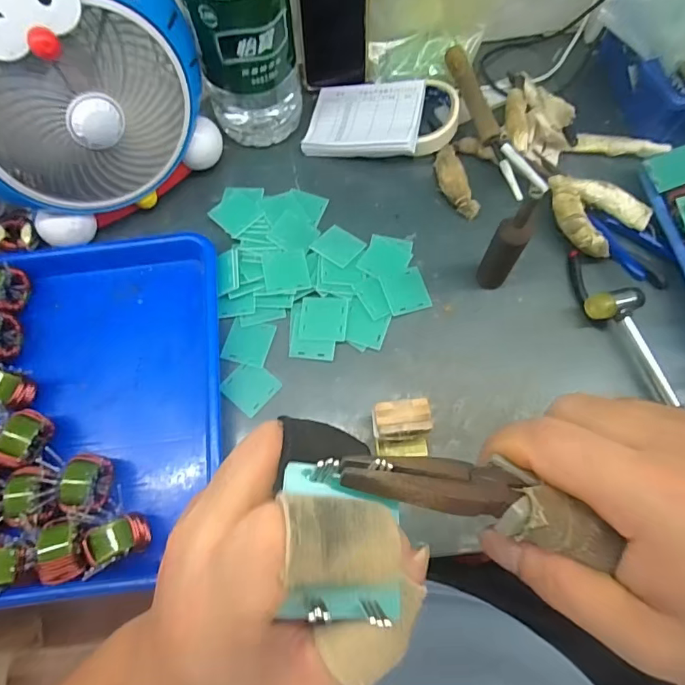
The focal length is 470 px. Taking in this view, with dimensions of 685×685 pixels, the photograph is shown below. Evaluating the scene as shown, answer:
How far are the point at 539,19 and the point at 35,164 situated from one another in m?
0.599

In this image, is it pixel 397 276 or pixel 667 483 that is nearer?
pixel 667 483

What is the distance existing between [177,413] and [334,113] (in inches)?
15.34

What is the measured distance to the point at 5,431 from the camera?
1.335 ft

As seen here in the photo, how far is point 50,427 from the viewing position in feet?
1.432

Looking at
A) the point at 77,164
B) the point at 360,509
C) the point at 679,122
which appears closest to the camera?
the point at 360,509

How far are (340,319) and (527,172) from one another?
0.856 feet

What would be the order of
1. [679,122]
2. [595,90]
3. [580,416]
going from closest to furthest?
[580,416] < [679,122] < [595,90]

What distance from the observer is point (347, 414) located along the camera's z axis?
1.491 ft

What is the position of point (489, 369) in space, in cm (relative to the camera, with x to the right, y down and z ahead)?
(14.6, 2.7, 47.0)

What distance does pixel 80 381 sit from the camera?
47.1 centimetres

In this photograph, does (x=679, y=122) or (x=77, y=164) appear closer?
(x=77, y=164)

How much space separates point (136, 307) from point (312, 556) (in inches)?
16.97

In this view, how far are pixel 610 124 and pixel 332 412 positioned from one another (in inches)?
18.95

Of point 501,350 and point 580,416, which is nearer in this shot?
point 580,416

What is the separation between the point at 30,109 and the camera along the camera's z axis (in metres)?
0.400

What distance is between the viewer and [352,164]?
1.850ft

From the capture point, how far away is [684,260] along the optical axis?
1.547ft

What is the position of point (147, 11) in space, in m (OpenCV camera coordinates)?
(-0.166, -0.283, 0.405)

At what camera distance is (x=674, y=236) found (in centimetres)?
48.3

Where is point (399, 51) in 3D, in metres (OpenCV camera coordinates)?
(0.069, -0.351, 0.572)

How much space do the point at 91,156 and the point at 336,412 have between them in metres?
0.341

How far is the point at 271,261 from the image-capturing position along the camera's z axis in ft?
1.621
